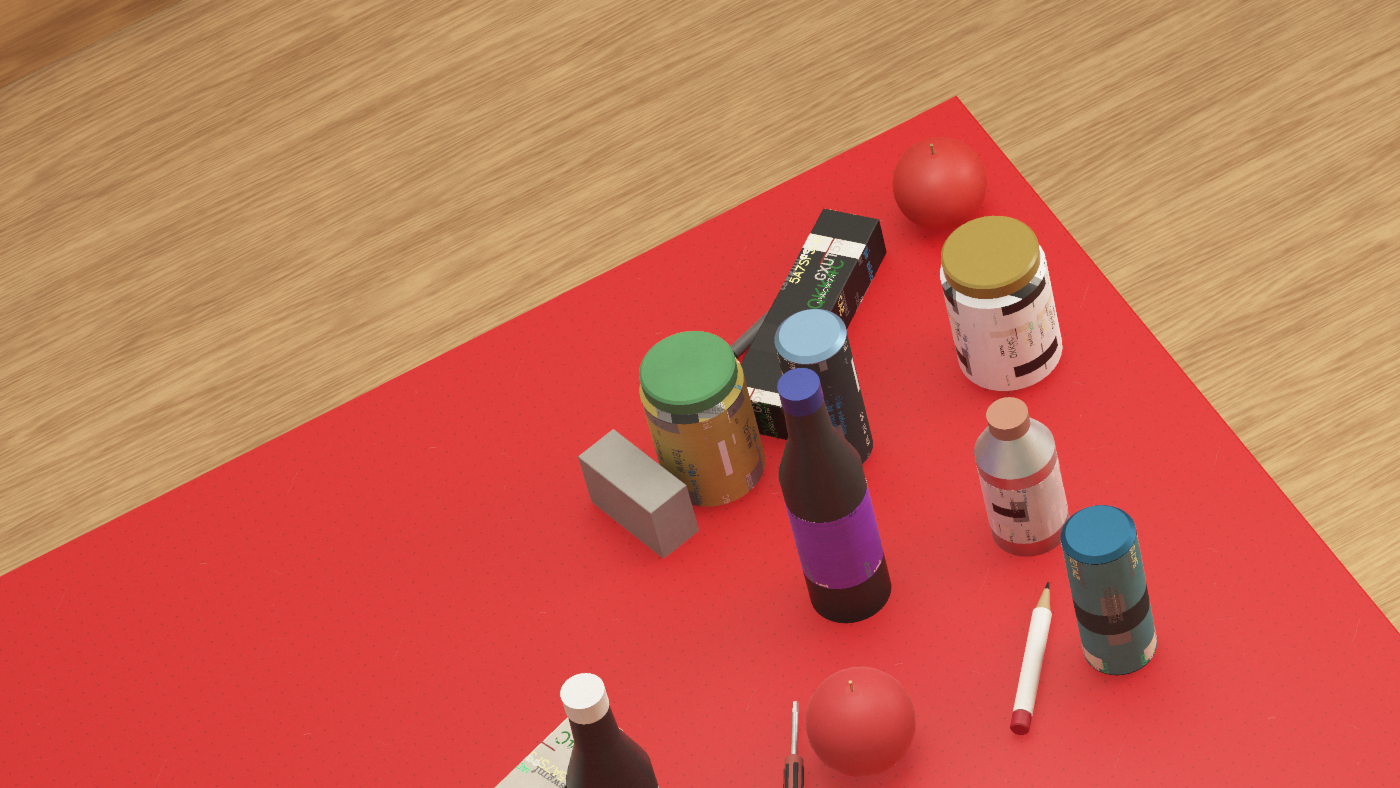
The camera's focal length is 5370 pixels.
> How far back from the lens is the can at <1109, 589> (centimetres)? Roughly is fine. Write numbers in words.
three hundred seventy-three centimetres
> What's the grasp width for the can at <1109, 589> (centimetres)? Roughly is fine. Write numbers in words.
five centimetres
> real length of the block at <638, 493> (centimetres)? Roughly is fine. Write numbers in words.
ten centimetres
